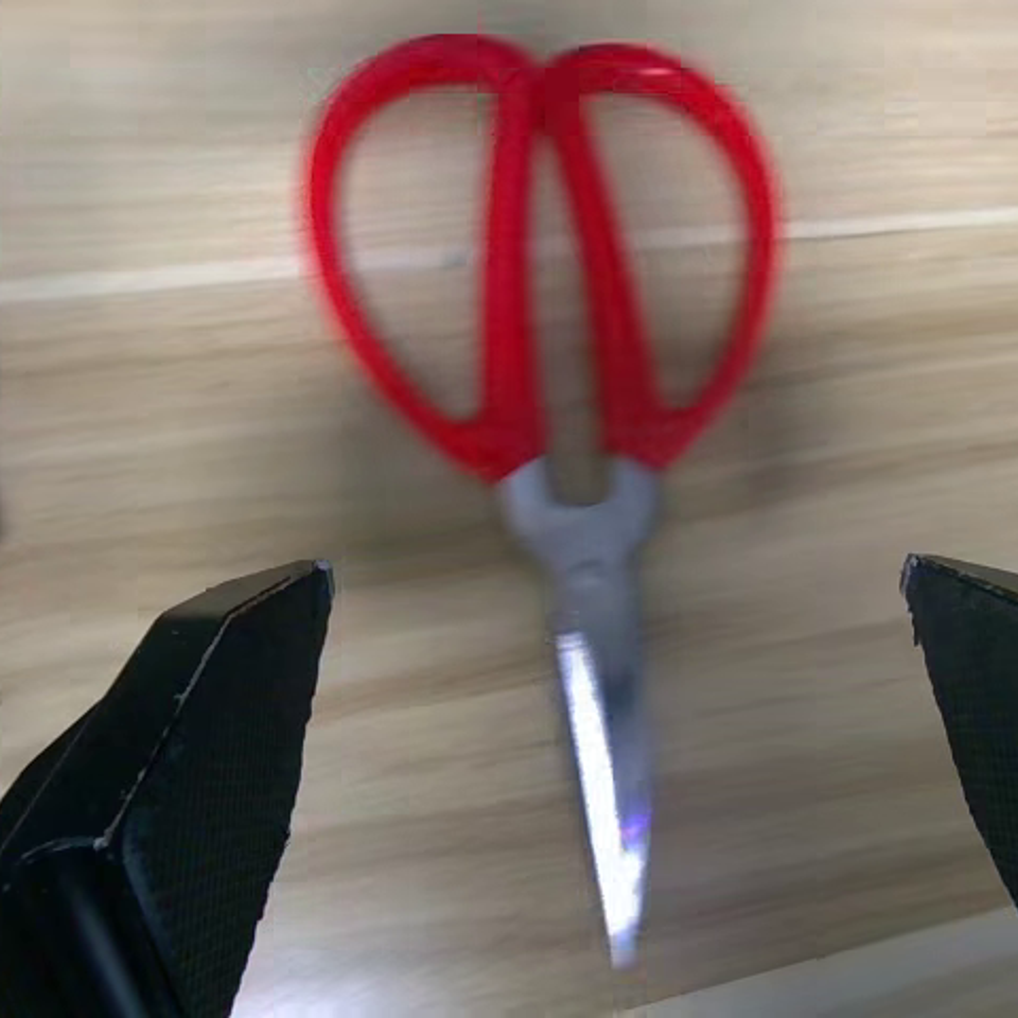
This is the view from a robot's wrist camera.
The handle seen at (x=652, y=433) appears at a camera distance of 15.3cm.
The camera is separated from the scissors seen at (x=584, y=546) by 14.8cm.
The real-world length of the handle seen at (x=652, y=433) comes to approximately 7.5cm.
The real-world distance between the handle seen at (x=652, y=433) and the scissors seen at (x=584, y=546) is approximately 2.5cm.
